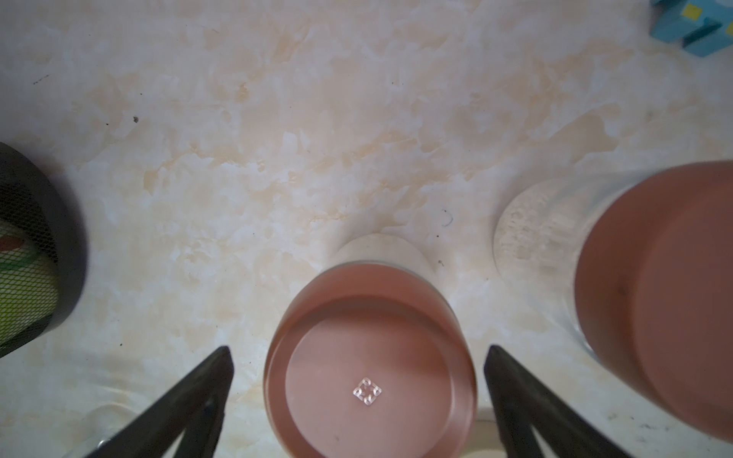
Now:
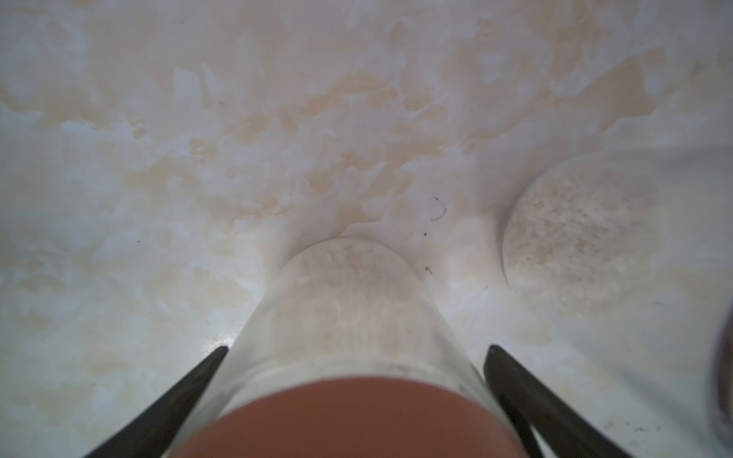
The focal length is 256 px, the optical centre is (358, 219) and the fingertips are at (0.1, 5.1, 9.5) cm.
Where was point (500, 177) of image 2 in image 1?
[491, 195]
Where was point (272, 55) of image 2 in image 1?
[339, 122]
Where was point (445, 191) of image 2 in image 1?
[452, 205]
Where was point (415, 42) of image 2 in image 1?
[428, 110]
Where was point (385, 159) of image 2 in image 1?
[408, 183]
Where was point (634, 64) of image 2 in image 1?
[594, 115]
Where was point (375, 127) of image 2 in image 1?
[402, 163]
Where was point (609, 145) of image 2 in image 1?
[580, 172]
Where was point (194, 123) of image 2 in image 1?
[291, 162]
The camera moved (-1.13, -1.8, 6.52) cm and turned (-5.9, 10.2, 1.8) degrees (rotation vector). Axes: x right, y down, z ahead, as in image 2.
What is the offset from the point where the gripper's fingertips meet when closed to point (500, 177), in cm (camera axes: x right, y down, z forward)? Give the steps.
Same point in image 1: (491, 195)
Lens distortion: small
Corrected for the turn = (491, 195) rotated by (5.9, -10.2, -1.8) degrees = (438, 167)
Parallax in x = 438 - 500 = -62 px
Pixels from centre = 438 - 358 = 80 px
Depth = (focal length · move right - pixels from centre · move ahead) / parallax = (256 · (-1.13) - 80 · 6.52) / (-62) = (-289.28 - 521.6) / (-62) = -810.88 / (-62) = 13.1 cm
Right of the camera ≈ 7.3 cm
Down from the camera ≈ -2.0 cm
From the fingertips = (right, down, depth) - fingertips = (7.3, -2.0, 13.1) - (0.1, 5.1, 9.5) = (7.2, -7.1, 3.6) cm
Is that point where the fingertips would close? no
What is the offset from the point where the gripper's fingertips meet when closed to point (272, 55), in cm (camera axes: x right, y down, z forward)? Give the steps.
Same point in image 1: (339, 122)
Lens distortion: small
Corrected for the turn = (339, 122) rotated by (5.9, -10.2, -1.8) degrees = (286, 88)
Parallax in y = 88 - 55 = 33 px
Pixels from centre = 88 - 219 = -131 px
Depth = (focal length · move down - pixels from centre · move ahead) / parallax = (256 · (-1.8) - (-131) · 6.52) / 33 = (-460.8 - (-854.12)) / 33 = 393.32 / 33 = 11.9 cm
Right of the camera ≈ -4.0 cm
Down from the camera ≈ -7.1 cm
From the fingertips = (right, down, depth) - fingertips = (-4.0, -7.1, 11.9) - (0.1, 5.1, 9.5) = (-4.1, -12.2, 2.4) cm
Is that point where the fingertips would close? no
